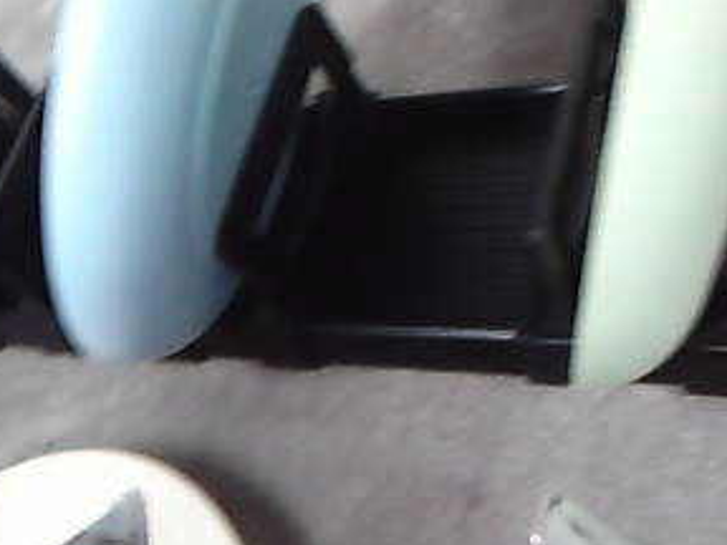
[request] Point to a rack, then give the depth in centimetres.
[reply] (440,228), 42.6 cm
